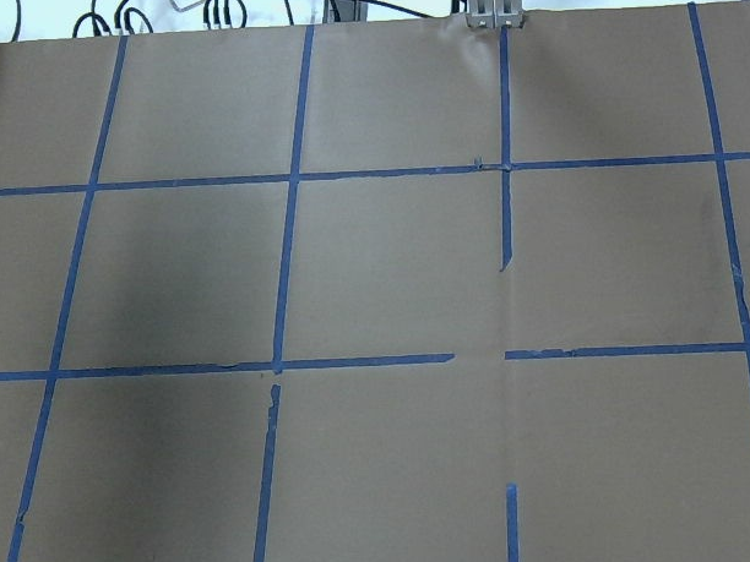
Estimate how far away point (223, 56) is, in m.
1.083
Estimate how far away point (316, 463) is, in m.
0.847
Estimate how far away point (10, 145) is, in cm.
103.8
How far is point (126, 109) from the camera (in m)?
1.046
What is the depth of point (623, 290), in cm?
90.7
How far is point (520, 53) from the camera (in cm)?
104.6
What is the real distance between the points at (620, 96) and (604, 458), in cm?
45.0
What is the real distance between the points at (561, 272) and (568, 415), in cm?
16.4
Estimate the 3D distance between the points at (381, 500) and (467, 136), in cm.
44.1
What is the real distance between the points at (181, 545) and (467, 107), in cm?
59.0
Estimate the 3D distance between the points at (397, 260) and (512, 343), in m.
0.163
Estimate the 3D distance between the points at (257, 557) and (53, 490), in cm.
22.6
